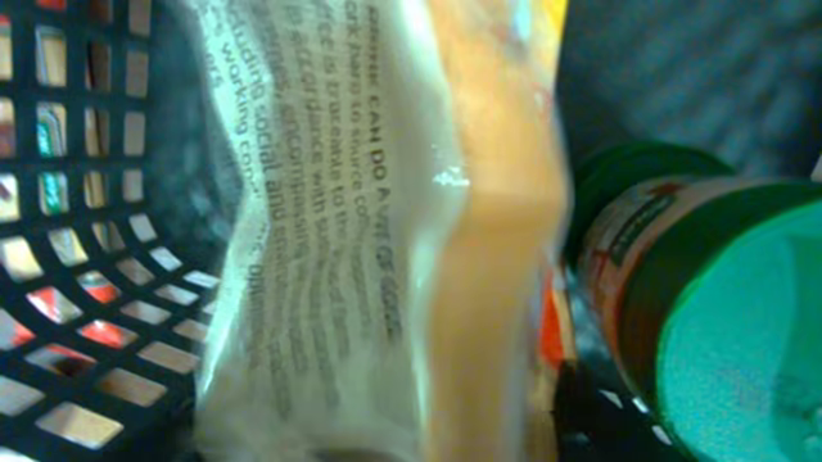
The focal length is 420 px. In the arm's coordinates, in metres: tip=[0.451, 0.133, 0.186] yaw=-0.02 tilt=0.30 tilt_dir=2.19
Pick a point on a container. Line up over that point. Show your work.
Container: pixel (695, 254)
Spot straight below the gripper: (458, 238)
Offset right in the picture ≈ 0.057 m
Offset up in the picture ≈ 0.032 m, after correcting for the viewing angle (in raw pixels, the point is below the landing spot)
Picture right, in the arm's axes = (cos(yaw), sin(yaw)) = (cos(-0.02), sin(-0.02)) = (1.000, -0.020)
Picture up, in the arm's axes = (-sin(yaw), cos(yaw)) = (0.020, 1.000)
Move = offset right * picture right + offset up * picture up = 0.057 * (1.000, -0.020) + 0.032 * (0.020, 1.000) = (0.058, 0.031) m
Target = tip + move = (0.451, 0.133) + (0.058, 0.031) = (0.509, 0.164) m
Length of the move = sqrt(0.058^2 + 0.031^2) = 0.066 m
Lined up before moving (within 0.02 m)? 0.066 >= 0.02, so no
